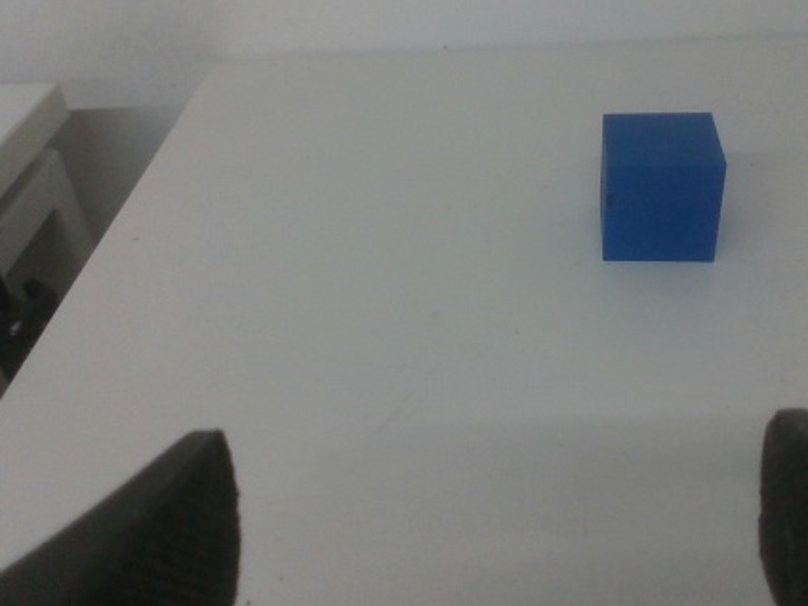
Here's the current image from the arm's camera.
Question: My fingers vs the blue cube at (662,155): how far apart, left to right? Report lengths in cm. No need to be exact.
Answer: 7 cm right.

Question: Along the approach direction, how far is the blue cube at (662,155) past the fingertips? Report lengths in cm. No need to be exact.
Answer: 25 cm.

